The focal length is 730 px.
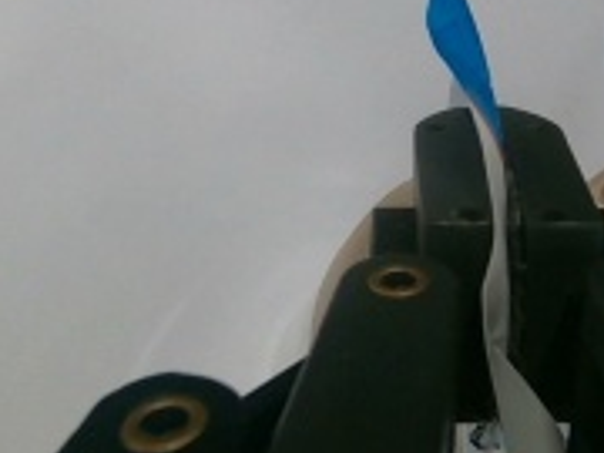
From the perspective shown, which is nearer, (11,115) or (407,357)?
(407,357)

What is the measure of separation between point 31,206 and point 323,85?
4.10 inches

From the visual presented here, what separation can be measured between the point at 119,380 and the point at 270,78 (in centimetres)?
11.3

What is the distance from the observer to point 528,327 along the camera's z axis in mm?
93

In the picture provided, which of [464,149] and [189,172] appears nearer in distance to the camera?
[464,149]

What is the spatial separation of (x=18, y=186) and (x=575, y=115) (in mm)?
204

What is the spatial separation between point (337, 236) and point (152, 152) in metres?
0.066

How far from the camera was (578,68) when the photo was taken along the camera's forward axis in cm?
28.9

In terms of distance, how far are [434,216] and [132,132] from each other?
17.1 centimetres

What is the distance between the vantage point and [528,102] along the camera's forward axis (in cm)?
28.1

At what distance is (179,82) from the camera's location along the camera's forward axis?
0.849 ft

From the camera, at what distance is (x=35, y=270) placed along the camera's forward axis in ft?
0.761

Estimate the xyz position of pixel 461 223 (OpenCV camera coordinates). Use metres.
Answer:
(0.022, 0.000, 0.097)

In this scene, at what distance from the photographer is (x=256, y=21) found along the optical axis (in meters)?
0.272

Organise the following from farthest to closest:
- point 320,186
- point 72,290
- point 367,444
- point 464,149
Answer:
1. point 320,186
2. point 72,290
3. point 464,149
4. point 367,444

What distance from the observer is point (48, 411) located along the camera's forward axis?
0.720ft

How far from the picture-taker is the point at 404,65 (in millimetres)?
276

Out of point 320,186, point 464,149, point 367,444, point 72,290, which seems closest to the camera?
point 367,444

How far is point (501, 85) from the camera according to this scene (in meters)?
0.282

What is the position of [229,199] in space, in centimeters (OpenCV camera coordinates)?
(-2.2, -0.9, 24.7)

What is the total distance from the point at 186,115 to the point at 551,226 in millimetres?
182

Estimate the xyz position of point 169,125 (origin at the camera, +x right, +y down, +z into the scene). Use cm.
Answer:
(-4.3, -3.4, 25.3)

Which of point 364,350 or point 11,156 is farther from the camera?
point 11,156
